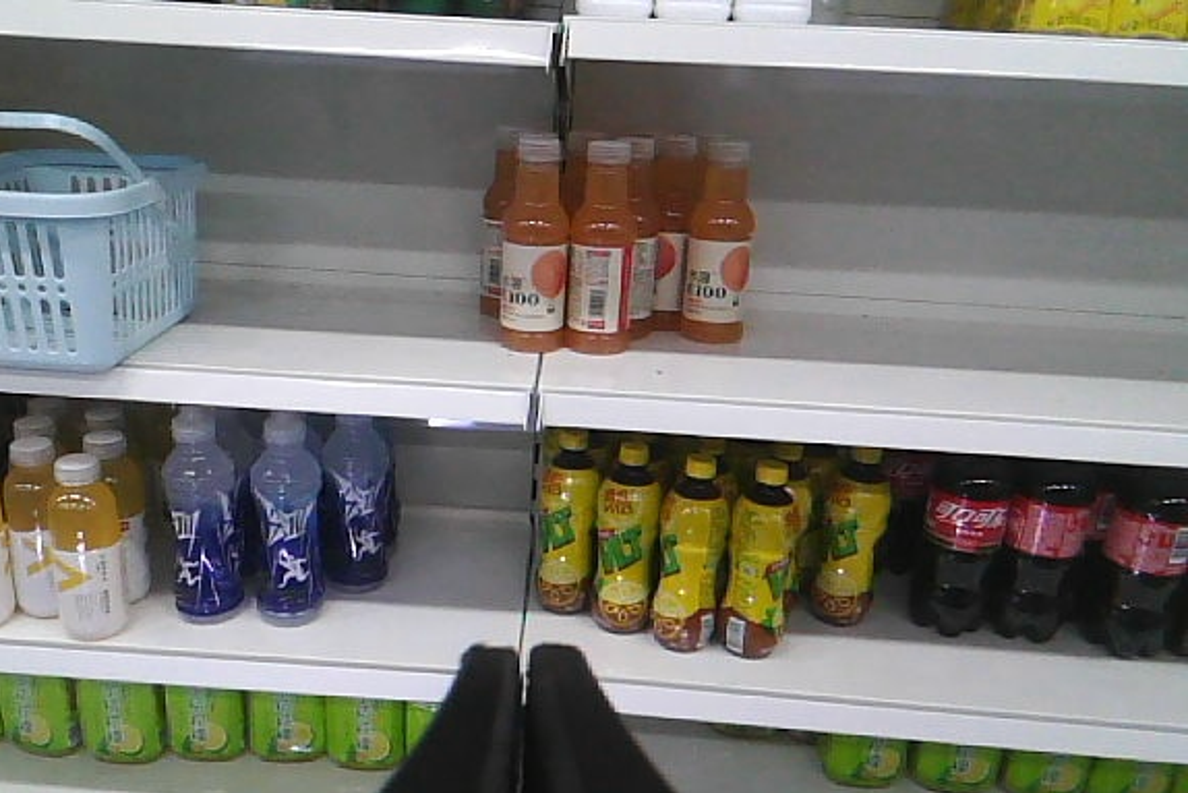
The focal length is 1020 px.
Turn the image a quarter turn anticlockwise: which of the coke or the peach-labelled juice bottle at (532, 315) is then nearer the left-hand edge?
(1) the peach-labelled juice bottle (2) the coke
(1)
Which piece, right or left, would the peach-labelled juice bottle at (532, 315) land in if the picture were sliced top to bottom at a point between the coke and the peach-labelled juice bottle at (532, 315)?
(1) right (2) left
(2)
Suppose a half-photo thumbnail must include the coke. Which half, right or left, should it show?
(1) left (2) right
(2)
